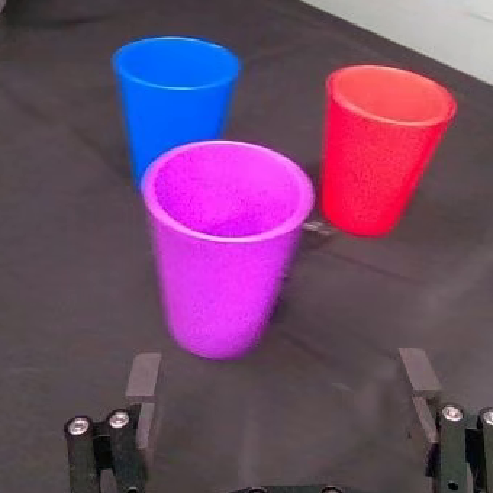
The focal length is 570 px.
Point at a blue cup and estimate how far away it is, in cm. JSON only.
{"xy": [173, 97], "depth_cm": 28.2}
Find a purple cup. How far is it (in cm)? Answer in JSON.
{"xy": [225, 251], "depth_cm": 20.0}
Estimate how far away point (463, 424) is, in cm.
15.0
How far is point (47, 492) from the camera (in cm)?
20.4
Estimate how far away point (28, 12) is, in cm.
54.2
